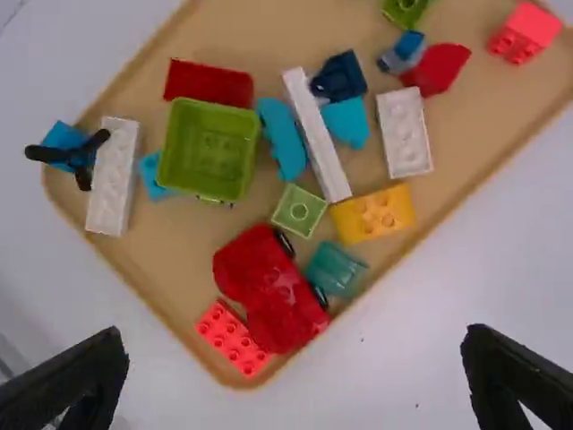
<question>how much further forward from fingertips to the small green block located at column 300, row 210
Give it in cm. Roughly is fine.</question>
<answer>17 cm</answer>
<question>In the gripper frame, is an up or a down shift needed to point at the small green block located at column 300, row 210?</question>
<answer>down</answer>
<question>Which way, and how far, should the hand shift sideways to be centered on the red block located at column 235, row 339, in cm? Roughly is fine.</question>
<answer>5 cm to the left</answer>
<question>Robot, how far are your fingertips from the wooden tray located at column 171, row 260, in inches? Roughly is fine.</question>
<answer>9 in</answer>
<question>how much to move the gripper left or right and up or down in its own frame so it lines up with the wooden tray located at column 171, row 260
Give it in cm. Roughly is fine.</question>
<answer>10 cm to the left, 9 cm down</answer>
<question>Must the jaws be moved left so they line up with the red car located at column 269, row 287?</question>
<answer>yep</answer>
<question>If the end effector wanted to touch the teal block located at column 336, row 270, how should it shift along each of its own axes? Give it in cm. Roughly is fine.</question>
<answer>3 cm to the right, 8 cm down, 15 cm forward</answer>
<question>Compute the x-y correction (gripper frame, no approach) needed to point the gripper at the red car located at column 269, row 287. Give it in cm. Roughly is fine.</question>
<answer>2 cm to the left, 9 cm down</answer>
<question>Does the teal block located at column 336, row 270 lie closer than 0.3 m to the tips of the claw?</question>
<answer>yep</answer>
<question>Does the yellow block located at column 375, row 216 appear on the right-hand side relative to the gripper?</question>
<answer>yep</answer>
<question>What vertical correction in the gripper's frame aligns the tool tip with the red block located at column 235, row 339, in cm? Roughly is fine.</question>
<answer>14 cm down</answer>
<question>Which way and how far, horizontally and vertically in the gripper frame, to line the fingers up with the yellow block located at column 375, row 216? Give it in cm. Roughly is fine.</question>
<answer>6 cm to the right, 4 cm down</answer>
